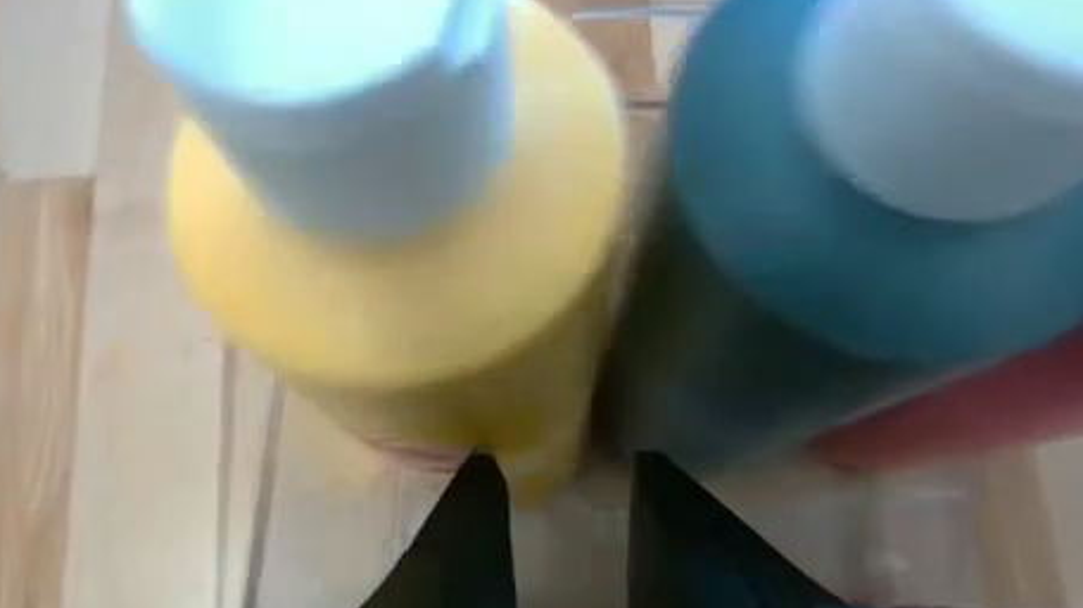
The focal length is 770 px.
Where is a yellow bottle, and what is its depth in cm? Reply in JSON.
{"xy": [407, 108], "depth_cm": 5.6}
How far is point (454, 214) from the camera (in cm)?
7.5
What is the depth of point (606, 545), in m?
0.204
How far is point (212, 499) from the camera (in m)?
0.216
